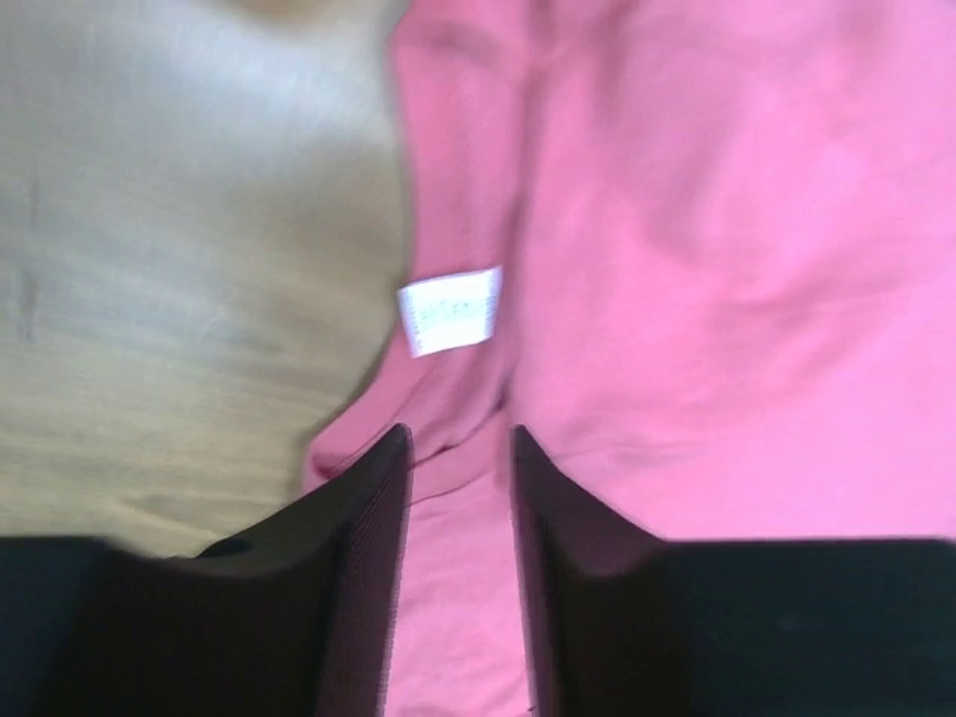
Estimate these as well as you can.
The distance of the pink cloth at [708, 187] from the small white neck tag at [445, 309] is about 11 centimeters.
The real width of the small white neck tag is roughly 3 centimeters.
